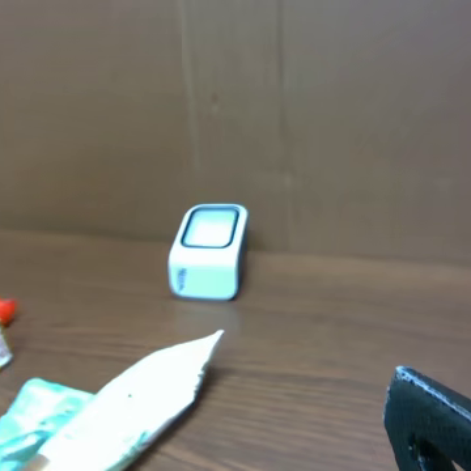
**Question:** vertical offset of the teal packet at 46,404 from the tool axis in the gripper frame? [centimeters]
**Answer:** down 22.6 cm

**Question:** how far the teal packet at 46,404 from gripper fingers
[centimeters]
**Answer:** 33.0 cm

